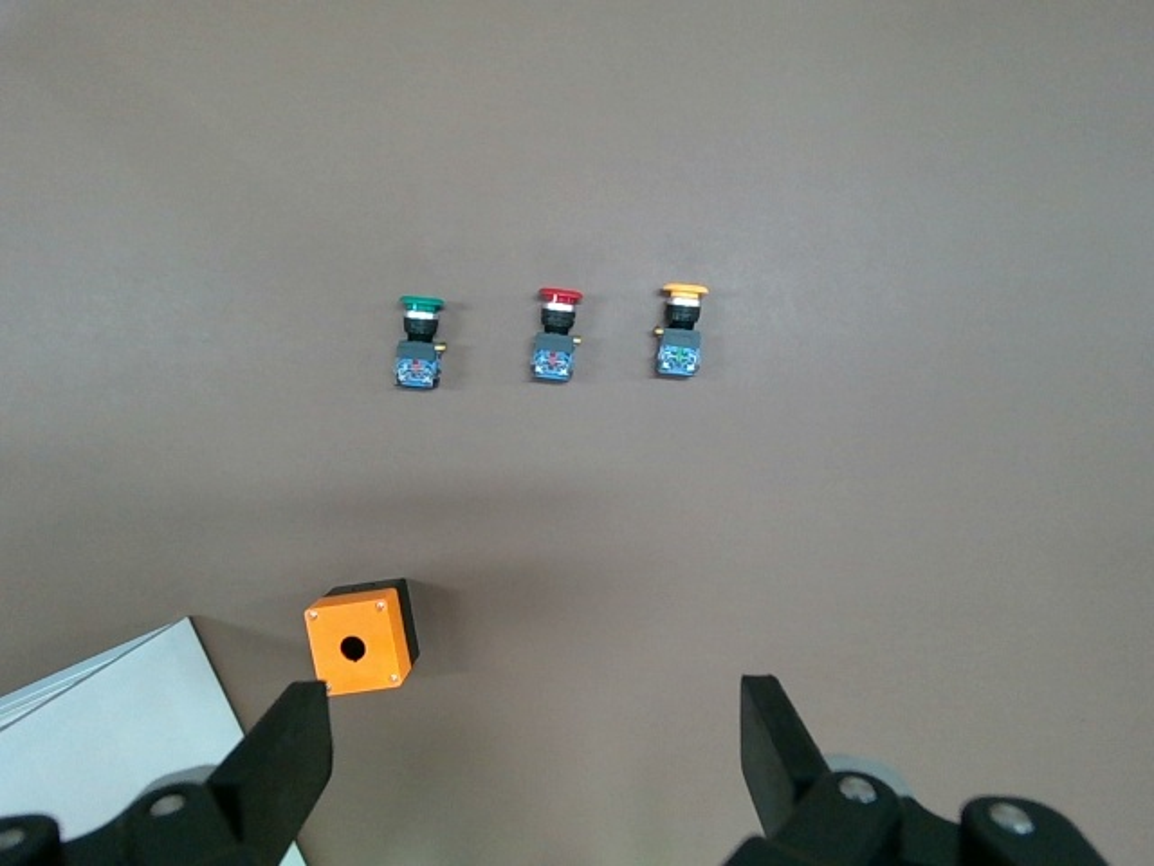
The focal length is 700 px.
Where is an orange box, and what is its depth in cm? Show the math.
Location: (363, 637)
Endpoints: (311, 649), (412, 632)
Apparent size = √((412 - 311)² + (649 - 632)²) = 102 px
True size ≈ 8.5 cm
Depth = focal length × true size / apparent size = 700 × 8.5 / 102 = 58.3 cm
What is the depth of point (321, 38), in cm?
60.0
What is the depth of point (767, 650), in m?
0.645
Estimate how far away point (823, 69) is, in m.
0.591
